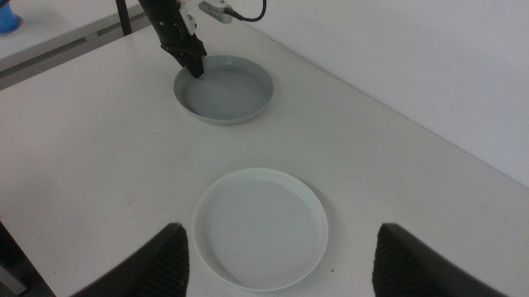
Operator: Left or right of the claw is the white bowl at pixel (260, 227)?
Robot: Left.
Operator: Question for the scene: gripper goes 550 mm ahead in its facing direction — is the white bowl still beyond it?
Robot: No.
